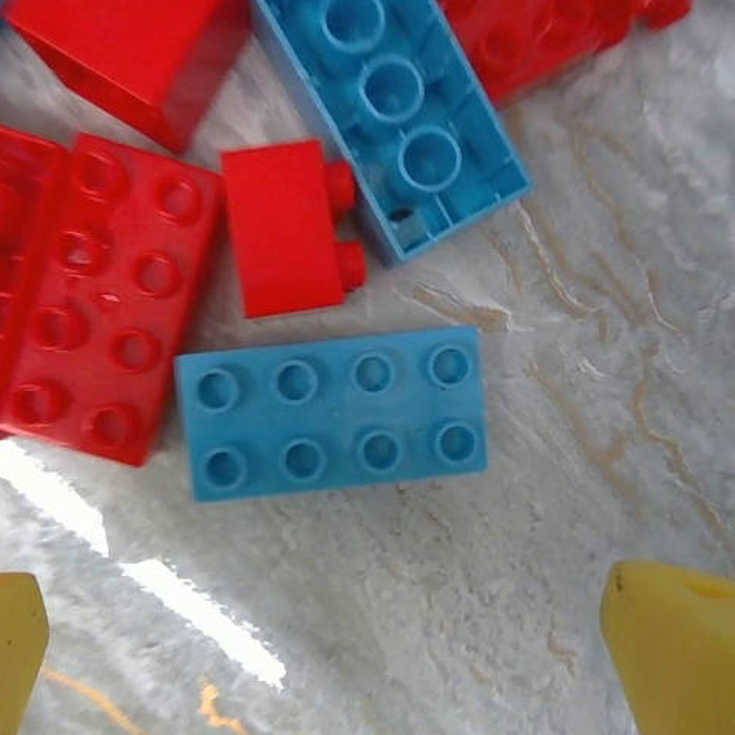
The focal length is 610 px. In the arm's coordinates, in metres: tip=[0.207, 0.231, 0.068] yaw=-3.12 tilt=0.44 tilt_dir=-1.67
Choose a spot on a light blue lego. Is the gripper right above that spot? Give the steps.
Light blue lego: pixel (374, 71)
Spot straight below the gripper: (310, 511)
Gap right in the picture ~ 0.014 m
Gap up in the picture ~ 0.095 m
Picture right, in the arm's axes = (cos(yaw), sin(yaw)) = (cos(-3.12), sin(-3.12)) = (-1.000, -0.022)
Picture up, in the arm's axes = (-sin(yaw), cos(yaw)) = (0.022, -1.000)
Move = gap right * picture right + gap up * picture up = 0.014 * (-1.000, -0.022) + 0.095 * (0.022, -1.000) = (-0.012, -0.095) m
Goal = tip + move = (0.207, 0.231) + (-0.012, -0.095) = (0.195, 0.136) m
Length of the move = sqrt((-0.012)**2 + (-0.095)**2) = 0.096 m
Lined up (within 0.02 m)? 0.096 >= 0.02, so no
